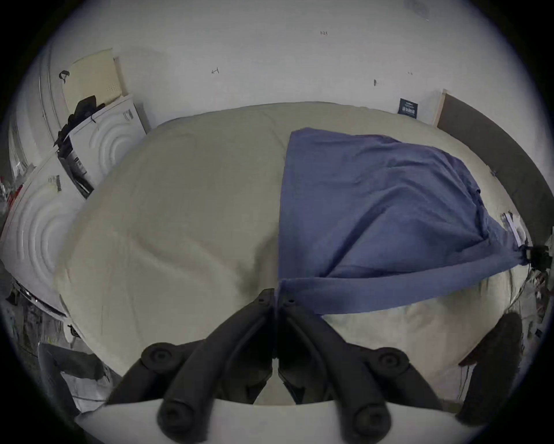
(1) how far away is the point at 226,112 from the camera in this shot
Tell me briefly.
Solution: The depth is 71.1 centimetres.
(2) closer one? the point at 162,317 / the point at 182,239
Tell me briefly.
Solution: The point at 162,317 is the nearer one.
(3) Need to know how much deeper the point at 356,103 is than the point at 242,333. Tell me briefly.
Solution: by 72.2 centimetres
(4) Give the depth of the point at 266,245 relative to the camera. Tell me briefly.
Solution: The depth is 21.5 centimetres.
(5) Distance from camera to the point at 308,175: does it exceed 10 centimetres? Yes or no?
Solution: yes
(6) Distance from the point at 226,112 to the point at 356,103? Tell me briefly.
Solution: 80.0 centimetres or so.
